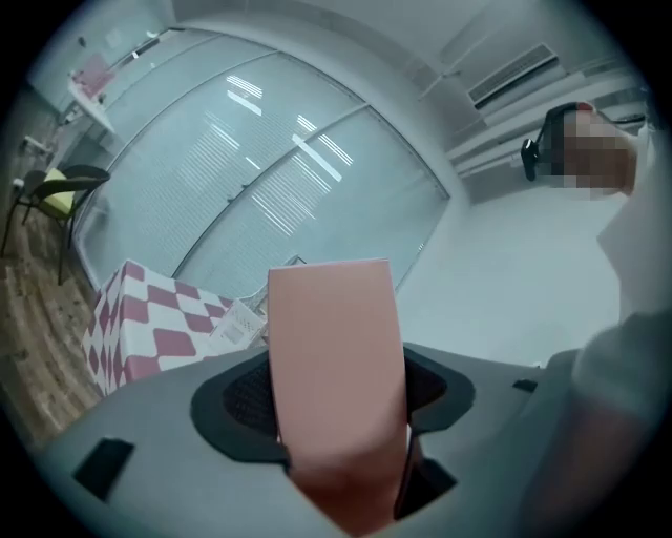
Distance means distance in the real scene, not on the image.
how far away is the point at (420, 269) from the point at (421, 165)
~34.7 in

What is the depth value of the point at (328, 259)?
~34.5 in

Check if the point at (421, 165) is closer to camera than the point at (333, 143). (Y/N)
N

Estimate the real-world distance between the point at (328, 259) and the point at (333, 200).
~13.7 in

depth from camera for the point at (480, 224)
~41.8 in

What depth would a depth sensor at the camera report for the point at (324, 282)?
~2.4 in

